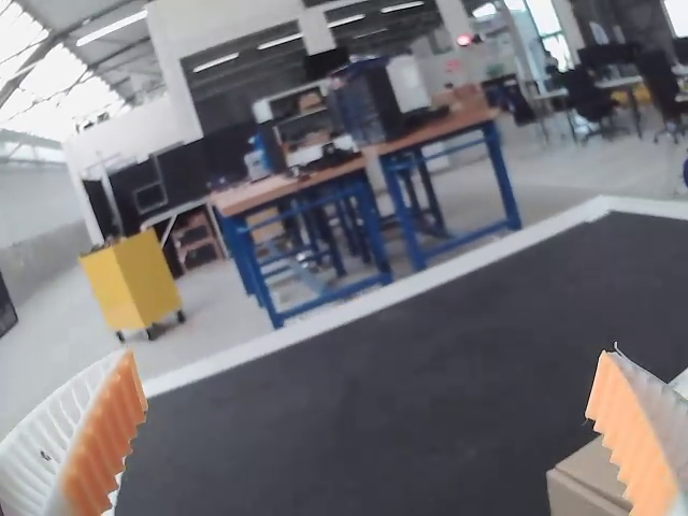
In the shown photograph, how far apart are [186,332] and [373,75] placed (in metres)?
2.89

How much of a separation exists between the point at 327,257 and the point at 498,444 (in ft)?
16.52

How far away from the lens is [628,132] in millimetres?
6679

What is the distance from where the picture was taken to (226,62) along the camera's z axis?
7.59 meters

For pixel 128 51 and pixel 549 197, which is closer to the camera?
pixel 549 197

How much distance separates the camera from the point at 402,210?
3.61 meters

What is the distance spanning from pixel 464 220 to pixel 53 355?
173.23 inches

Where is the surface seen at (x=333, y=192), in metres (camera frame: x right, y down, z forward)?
(-0.230, -0.472, 3.669)

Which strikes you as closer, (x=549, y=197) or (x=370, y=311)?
(x=370, y=311)

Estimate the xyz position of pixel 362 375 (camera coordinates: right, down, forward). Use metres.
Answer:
(-0.011, 0.144, 0.792)

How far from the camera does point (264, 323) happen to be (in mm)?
4459

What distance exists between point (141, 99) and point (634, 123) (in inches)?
268.27

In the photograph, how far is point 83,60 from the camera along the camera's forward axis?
750.2cm

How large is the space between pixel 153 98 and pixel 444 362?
8.10 metres

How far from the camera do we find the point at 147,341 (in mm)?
5089

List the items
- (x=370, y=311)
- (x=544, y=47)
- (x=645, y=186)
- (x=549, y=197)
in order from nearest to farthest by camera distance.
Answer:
(x=370, y=311) → (x=645, y=186) → (x=549, y=197) → (x=544, y=47)

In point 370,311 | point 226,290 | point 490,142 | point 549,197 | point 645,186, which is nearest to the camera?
point 370,311

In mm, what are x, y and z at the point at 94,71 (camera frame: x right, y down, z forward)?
(-4200, -2997, 7611)

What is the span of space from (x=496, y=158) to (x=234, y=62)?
5.19 metres

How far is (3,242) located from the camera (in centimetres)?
720.5

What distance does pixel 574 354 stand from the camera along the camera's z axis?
0.65 m

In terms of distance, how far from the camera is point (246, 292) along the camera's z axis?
559.4cm

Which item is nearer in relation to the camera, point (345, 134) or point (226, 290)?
point (345, 134)
